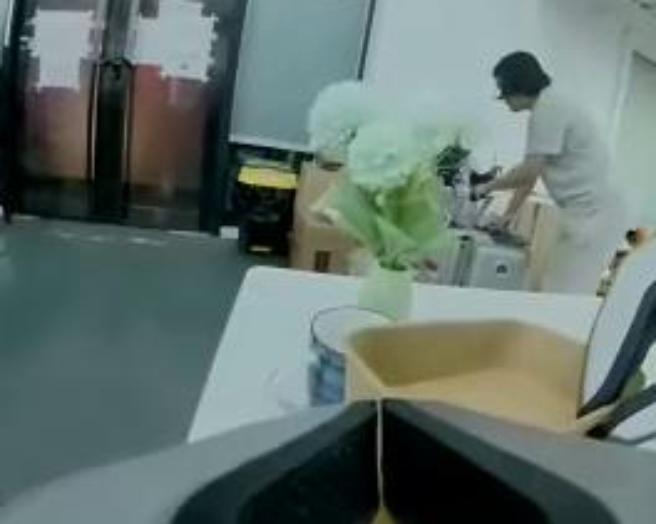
<question>How much farther away does point (x=277, y=212) sit than point (x=123, y=361)?</question>
<answer>2.9 feet</answer>
<question>Checking: how far is point (x=587, y=391) from my camera right now?</question>
<answer>0.5 feet</answer>
<question>Work out how far point (x=207, y=8) is from the camera's viewpoint.</question>
<answer>7.3 feet</answer>
<question>Point (x=339, y=6) or point (x=180, y=425), which one's closer?</question>
<answer>point (x=180, y=425)</answer>
<question>Measure how far point (x=587, y=391) and point (x=339, y=6) are from each other.</question>
<answer>9.7 feet</answer>
